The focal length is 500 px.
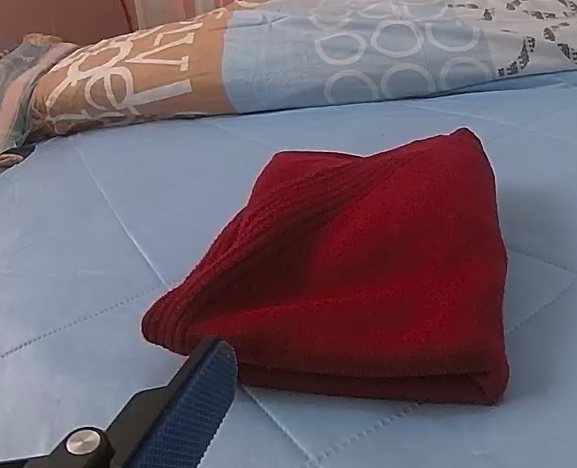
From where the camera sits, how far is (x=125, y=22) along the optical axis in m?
1.89

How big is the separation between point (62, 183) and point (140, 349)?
54.0cm

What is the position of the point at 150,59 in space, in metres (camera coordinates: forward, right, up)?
(0.970, -0.302, 0.350)

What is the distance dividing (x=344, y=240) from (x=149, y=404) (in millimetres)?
253

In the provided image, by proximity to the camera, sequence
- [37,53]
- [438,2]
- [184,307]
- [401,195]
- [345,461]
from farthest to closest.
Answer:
[37,53]
[438,2]
[401,195]
[184,307]
[345,461]

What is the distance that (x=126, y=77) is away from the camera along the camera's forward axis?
3.223 feet

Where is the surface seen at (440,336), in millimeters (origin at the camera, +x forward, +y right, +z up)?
(250, 78, -55)

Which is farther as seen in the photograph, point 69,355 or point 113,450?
point 69,355

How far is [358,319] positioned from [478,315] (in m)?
0.07

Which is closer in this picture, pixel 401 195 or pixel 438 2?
pixel 401 195

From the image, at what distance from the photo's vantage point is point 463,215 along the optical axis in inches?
12.34

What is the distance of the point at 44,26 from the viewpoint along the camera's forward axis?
4.837 ft

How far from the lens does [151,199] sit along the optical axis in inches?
25.47

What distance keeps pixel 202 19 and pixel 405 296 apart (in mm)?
958

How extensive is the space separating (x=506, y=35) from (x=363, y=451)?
76.8 centimetres

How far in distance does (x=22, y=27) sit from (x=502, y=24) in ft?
4.75

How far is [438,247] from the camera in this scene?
0.987 ft

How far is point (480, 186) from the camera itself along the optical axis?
346 millimetres

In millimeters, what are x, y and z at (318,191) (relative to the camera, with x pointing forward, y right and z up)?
(372, 22, 32)

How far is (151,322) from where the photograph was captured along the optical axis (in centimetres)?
29.9

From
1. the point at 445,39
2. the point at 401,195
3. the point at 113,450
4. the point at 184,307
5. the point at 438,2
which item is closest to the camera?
the point at 113,450

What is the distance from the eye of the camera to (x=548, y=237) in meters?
0.38

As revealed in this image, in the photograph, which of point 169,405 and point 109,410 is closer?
point 169,405
